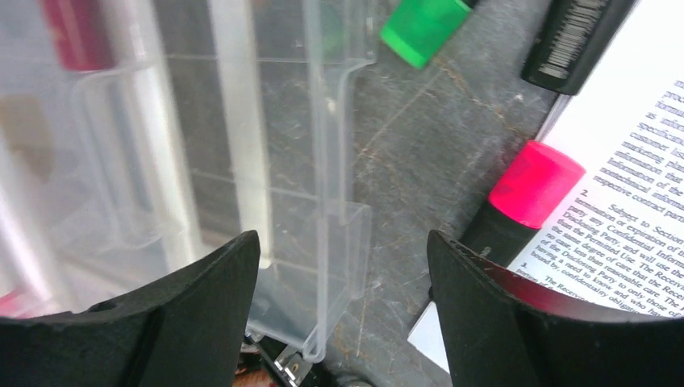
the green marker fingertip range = 10.0 cm
